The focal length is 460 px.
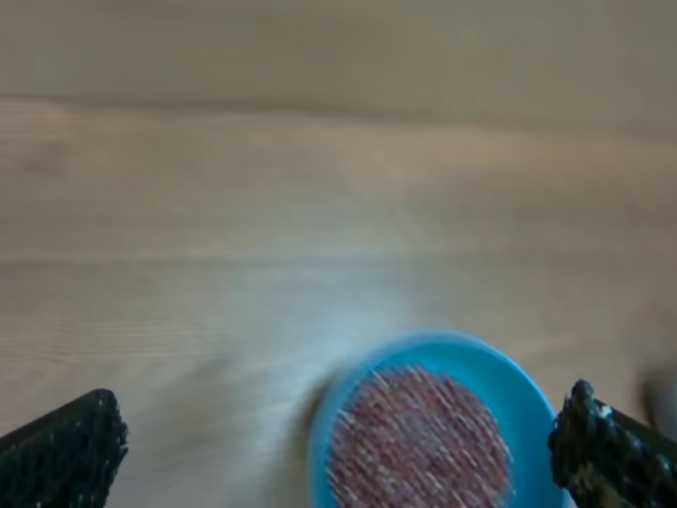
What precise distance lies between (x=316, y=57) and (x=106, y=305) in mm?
285

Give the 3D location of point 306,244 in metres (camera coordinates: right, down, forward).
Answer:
(-0.030, -0.009, 0.435)

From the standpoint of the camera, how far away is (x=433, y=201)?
1.554ft

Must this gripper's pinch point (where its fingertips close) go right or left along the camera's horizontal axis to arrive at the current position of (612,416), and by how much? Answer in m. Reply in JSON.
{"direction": "right", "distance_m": 0.049}

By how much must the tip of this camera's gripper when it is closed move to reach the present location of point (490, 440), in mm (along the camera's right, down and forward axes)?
(113, 107, 246)

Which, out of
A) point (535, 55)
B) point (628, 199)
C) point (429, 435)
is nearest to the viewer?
point (429, 435)

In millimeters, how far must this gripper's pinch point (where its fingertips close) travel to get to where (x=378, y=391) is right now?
255

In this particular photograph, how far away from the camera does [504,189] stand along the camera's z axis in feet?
1.617

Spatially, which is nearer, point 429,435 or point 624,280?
point 429,435

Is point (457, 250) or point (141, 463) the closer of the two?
point (141, 463)

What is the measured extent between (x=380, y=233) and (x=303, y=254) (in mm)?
79

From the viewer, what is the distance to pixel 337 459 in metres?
0.319

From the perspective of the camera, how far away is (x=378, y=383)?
1.119 feet

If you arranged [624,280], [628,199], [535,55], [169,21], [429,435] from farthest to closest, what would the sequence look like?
[628,199]
[624,280]
[535,55]
[169,21]
[429,435]

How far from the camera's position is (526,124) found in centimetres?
53.0

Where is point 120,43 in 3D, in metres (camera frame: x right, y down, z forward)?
(-0.187, -0.181, 0.394)

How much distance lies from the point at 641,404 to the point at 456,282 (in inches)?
8.27

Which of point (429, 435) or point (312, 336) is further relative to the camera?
point (312, 336)

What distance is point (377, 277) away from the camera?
43.4 cm

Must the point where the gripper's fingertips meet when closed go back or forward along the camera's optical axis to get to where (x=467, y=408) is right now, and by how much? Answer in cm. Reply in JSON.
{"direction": "forward", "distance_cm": 25.2}

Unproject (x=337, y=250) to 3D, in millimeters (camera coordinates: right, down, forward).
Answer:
(0, -3, 437)

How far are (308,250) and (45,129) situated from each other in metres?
0.274

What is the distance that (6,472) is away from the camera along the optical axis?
0.216 ft

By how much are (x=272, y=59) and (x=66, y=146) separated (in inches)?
8.27

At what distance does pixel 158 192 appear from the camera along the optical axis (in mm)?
431

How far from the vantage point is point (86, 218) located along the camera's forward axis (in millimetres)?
412

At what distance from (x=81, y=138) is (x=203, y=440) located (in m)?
0.302
